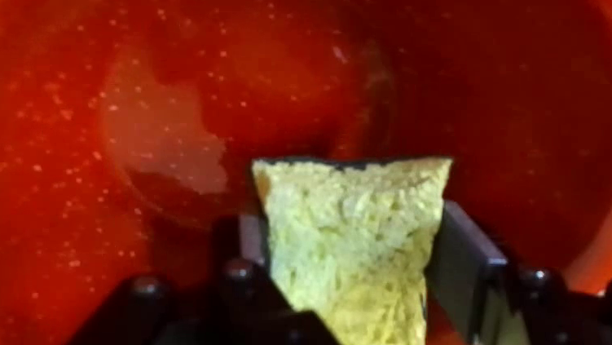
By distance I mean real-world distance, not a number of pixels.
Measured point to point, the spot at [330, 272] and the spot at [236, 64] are 0.062 m apart.
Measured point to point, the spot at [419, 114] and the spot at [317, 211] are 0.049 m apart.
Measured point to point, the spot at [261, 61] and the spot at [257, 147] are 0.027 m apart.
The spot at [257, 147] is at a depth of 0.181 m.
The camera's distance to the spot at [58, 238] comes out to 0.162 m.
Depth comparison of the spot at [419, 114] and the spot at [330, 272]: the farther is the spot at [419, 114].
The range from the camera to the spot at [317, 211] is 0.154 m.
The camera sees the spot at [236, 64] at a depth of 0.166 m.
